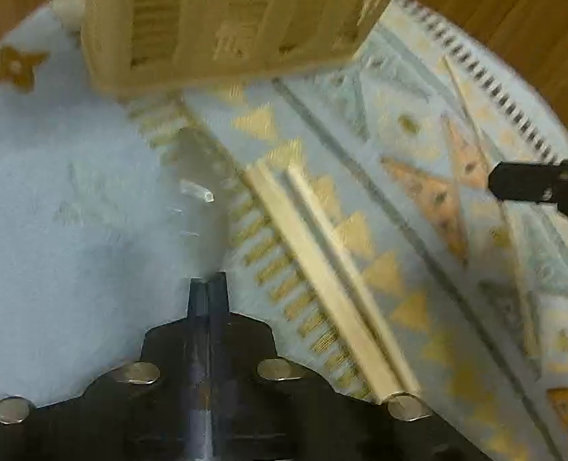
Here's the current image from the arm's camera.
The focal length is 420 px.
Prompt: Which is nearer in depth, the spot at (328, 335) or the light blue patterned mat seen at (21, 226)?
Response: The light blue patterned mat seen at (21, 226)

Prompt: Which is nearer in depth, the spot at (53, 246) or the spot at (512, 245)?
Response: The spot at (53, 246)

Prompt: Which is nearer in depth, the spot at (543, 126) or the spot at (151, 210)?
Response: The spot at (151, 210)

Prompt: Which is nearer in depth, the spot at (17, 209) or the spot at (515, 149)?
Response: The spot at (17, 209)

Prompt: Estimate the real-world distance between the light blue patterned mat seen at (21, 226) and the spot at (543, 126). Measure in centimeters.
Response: 46.1 cm

